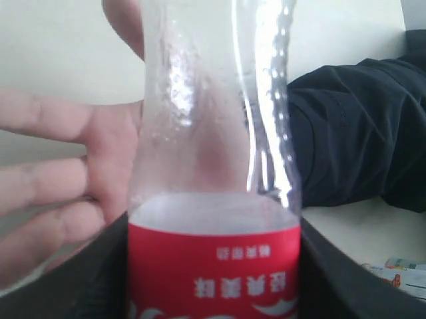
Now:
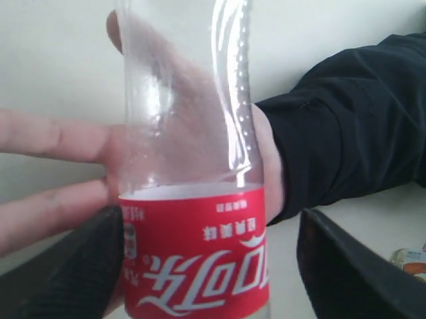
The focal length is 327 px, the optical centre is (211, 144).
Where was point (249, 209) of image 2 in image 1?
moved
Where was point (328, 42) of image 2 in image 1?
[310, 57]
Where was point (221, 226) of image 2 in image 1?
moved
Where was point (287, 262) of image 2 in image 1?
hidden
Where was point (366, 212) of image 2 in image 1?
[333, 223]
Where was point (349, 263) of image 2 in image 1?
on the gripper
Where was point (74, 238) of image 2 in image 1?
on the gripper
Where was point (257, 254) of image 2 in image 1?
moved
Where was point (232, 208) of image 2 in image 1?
moved
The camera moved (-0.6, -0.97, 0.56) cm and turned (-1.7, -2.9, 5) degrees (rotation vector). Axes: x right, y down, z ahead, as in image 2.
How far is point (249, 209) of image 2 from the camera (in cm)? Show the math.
Same point in image 1: it moved, so can't triangulate
Depth ≈ 10.8 cm
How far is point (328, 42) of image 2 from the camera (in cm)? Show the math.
Same point in image 1: (310, 57)
Lens distortion: small
With the camera's turn undone = (310, 57) rotated by (1.7, 2.9, -5) degrees = (321, 36)
Shift in x = 321 − 328 = -7 px, too small to triangulate
Depth ≈ 38.5 cm
